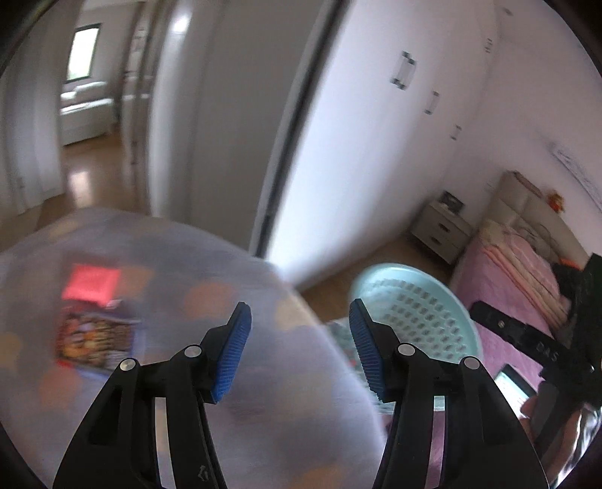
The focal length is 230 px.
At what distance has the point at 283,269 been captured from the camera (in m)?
0.817

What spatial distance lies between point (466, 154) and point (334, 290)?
1825mm

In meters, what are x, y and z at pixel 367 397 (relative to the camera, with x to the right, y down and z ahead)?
(0.064, 0.144, 0.183)

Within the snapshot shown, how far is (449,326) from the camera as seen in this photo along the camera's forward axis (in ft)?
1.215

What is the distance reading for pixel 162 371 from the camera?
6.5cm

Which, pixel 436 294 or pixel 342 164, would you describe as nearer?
pixel 436 294

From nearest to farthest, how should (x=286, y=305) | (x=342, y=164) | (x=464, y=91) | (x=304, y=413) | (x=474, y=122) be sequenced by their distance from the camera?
(x=304, y=413) → (x=286, y=305) → (x=342, y=164) → (x=464, y=91) → (x=474, y=122)

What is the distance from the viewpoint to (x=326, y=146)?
1.748 feet

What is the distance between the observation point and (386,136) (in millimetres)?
719

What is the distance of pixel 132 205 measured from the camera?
135.5 cm

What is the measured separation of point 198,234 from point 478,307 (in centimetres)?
30.8

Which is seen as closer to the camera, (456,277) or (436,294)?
(436,294)

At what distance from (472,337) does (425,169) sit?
1.333 m

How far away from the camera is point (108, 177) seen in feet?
4.945

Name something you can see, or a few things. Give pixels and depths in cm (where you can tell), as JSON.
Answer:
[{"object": "spotted grey cloth", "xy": [282, 389], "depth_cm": 17.0}, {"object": "dark printed snack packet", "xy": [96, 340]}, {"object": "red wrapper", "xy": [92, 280]}]

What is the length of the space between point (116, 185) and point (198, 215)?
1303mm

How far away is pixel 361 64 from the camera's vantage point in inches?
15.77

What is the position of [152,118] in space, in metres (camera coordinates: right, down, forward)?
(-0.558, -0.488, 0.628)
